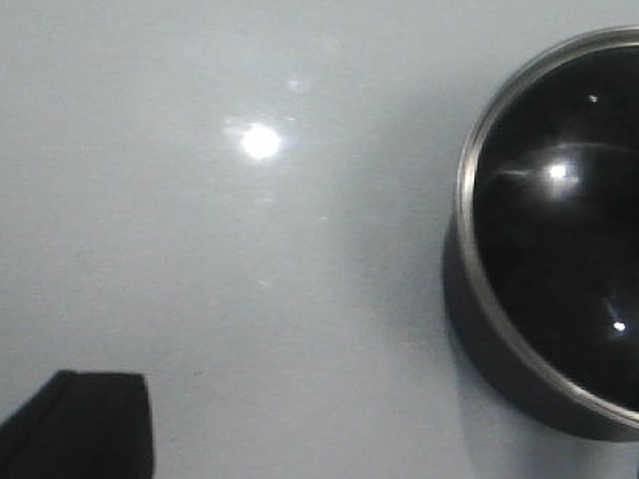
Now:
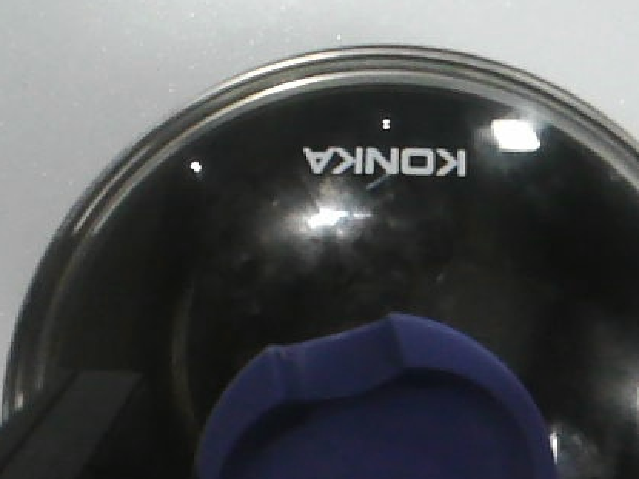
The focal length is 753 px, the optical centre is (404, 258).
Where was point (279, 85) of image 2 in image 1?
[604, 43]
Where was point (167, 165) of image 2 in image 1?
[543, 73]
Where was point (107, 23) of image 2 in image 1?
[414, 69]
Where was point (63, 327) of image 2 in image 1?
[480, 148]
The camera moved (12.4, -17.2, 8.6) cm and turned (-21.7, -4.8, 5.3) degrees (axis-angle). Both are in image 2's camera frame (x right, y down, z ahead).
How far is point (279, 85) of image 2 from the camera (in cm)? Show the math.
In image 1: (604, 43)
Lens distortion: small
Corrected for the turn = (604, 43) rotated by (21.7, 4.8, -5.3) degrees = (686, -364)
Disparity in y = -364 − 85 = -449 px
Pixels from centre = -364 − 258 = -622 px
Depth = (focal length × move down − pixels from centre × move ahead) / disparity = (753 × (-17.2) − (-622) × 8.6) / (-449) = (-12951.6 − (-5349.2)) / (-449) = -7602.4 / (-449) = 16.9 cm
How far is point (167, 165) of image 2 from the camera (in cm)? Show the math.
In image 1: (543, 73)
Lens distortion: small
Corrected for the turn = (543, 73) rotated by (21.7, 4.8, -5.3) degrees = (608, -307)
Disparity in y = -307 − 165 = -472 px
Pixels from centre = -307 − 258 = -565 px
Depth = (focal length × move down − pixels from centre × move ahead) / disparity = (753 × (-17.2) − (-565) × 8.6) / (-472) = (-12951.6 − (-4859)) / (-472) = -8092.6 / (-472) = 17.1 cm
